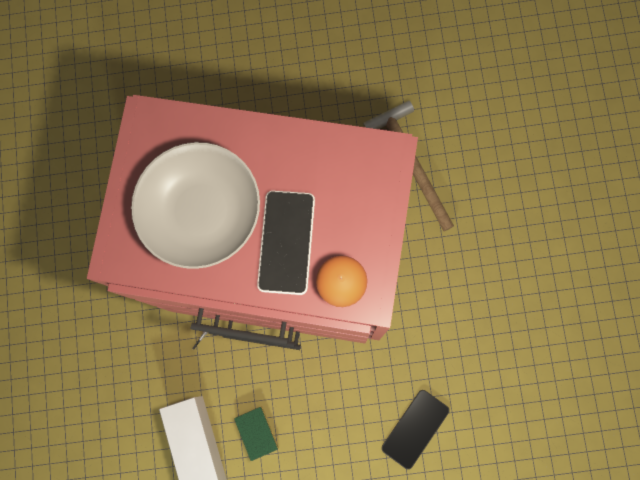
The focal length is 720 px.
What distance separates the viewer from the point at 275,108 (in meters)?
1.57

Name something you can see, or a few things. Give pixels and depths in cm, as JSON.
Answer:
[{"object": "hammer", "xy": [419, 172], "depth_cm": 150.5}]

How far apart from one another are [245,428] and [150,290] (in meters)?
0.47

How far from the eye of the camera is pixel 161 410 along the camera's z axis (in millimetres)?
1389

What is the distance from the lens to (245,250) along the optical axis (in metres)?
1.07

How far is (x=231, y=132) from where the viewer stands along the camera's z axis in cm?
110.5

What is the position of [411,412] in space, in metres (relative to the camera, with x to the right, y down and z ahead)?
(0.182, 0.344, 1.436)

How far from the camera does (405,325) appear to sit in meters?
1.48

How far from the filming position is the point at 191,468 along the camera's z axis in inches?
53.81

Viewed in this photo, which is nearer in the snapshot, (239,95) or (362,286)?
(362,286)

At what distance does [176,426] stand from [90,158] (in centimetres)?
61.0

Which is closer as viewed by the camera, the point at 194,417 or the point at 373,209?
the point at 373,209

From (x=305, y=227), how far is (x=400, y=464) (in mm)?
609

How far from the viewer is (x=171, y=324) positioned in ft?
4.91

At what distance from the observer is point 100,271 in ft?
3.53

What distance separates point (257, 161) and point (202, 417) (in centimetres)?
57.4

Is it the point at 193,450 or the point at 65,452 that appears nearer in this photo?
the point at 193,450

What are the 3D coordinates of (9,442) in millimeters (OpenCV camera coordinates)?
(-633, 413, 1469)
